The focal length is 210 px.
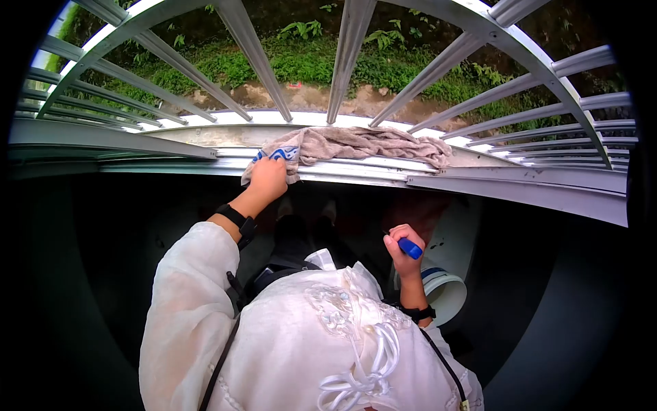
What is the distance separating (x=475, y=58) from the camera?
144.2cm

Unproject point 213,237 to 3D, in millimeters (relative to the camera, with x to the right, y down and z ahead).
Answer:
(-163, 60, 277)

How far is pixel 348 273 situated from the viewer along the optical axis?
0.349m

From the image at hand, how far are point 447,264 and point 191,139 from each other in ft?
4.898

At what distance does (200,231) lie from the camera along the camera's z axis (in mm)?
275

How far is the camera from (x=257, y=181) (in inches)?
15.09

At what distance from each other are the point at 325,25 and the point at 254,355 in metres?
2.353

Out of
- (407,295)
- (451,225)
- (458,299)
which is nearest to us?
(407,295)

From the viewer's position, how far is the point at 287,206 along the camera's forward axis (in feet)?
4.032

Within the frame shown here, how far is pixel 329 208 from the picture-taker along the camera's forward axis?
1201 mm

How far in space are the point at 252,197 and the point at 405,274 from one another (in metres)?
0.313

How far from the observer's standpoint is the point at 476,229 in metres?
1.097

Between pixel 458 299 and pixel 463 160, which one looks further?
pixel 458 299

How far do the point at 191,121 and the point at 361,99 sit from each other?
5.688 feet

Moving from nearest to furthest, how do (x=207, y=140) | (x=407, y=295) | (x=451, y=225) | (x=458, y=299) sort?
(x=407, y=295)
(x=207, y=140)
(x=458, y=299)
(x=451, y=225)

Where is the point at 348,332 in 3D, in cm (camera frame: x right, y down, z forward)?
(2.7, 14.9, 19.4)

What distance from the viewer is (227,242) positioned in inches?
11.77

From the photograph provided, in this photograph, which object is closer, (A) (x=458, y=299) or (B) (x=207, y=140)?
(B) (x=207, y=140)

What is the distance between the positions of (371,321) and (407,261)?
161mm

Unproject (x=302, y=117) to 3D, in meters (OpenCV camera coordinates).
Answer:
(-0.055, -0.207, 0.526)

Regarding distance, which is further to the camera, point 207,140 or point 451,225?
point 451,225

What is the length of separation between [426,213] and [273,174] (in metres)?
0.986

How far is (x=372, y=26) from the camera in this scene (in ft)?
5.153
